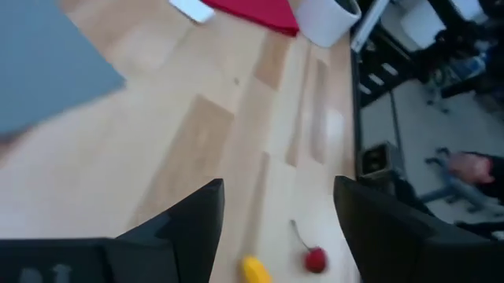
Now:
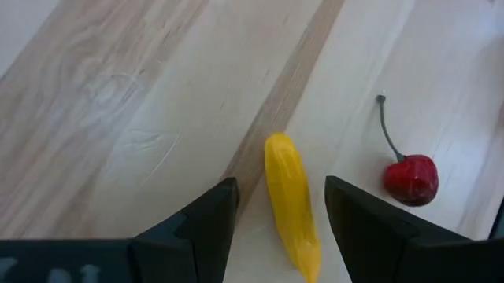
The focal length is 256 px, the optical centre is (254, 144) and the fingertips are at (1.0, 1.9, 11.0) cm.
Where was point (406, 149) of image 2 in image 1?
[310, 244]
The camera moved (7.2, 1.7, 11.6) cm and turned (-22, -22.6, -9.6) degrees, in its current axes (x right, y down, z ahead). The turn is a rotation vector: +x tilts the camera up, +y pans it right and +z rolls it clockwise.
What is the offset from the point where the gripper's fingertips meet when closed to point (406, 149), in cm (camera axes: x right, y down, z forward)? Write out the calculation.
Same point in image 1: (310, 244)
Lens distortion: small, but there's too little parallax to triangulate reliably
Estimated depth ≈ 12.3 cm
Right of the camera = (x - centre x) × depth / focal length = (406 - 254) × 12.3 / 256 = 7.3 cm
Down from the camera = (y - centre y) × depth / focal length = (149 - 144) × 12.3 / 256 = 0.2 cm
Offset = (right, down, depth) - fingertips = (7.3, 0.2, 12.3) - (1.0, 1.9, 11.0) = (6.3, -1.7, 1.3) cm
If I closed now, would that point be between the fingertips? no
